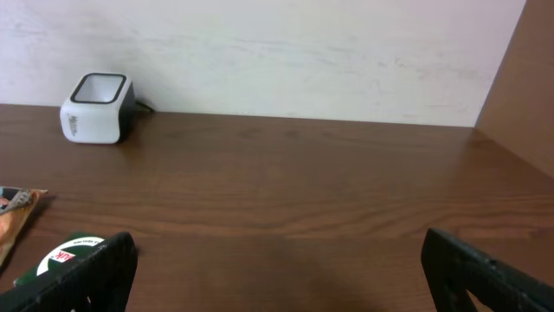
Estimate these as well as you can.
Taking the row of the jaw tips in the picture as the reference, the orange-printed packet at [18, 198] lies above it.
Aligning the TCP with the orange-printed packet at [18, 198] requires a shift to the left.
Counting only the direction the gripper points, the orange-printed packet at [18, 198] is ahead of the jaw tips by 6.8 in.
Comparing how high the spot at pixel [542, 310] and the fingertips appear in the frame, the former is lower.
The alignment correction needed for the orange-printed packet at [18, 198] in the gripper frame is 10.6 in to the left and 3.6 in down.
